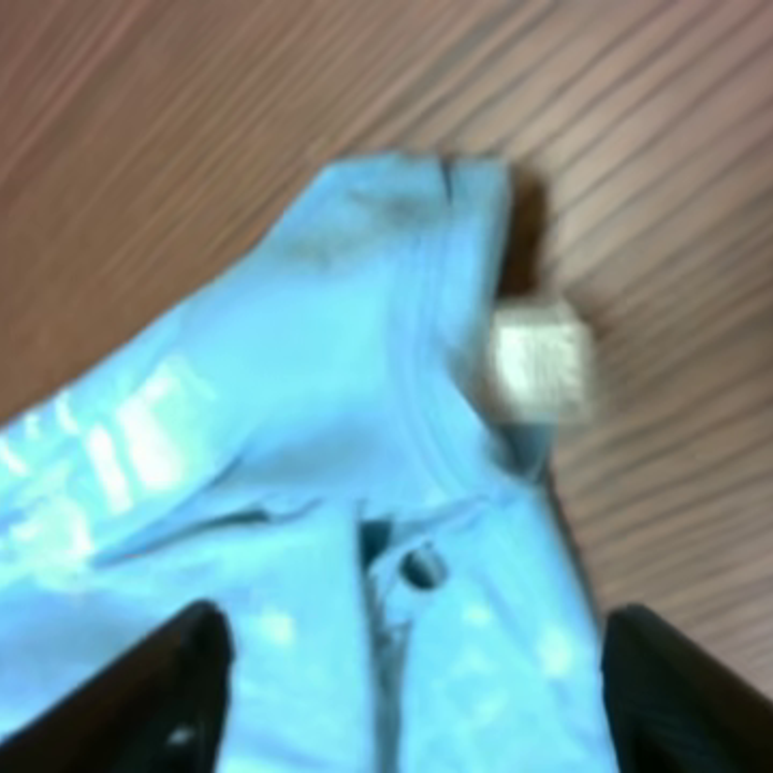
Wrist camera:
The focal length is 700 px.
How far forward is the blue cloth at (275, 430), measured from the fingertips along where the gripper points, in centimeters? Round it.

14cm or so.

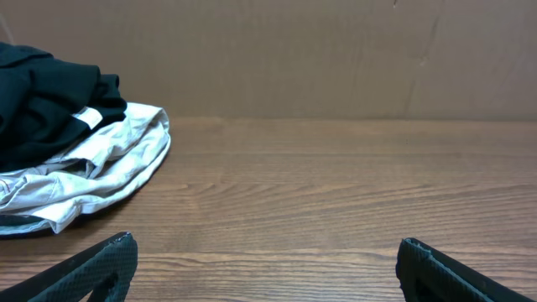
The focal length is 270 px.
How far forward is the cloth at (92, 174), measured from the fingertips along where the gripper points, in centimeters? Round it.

20cm or so.

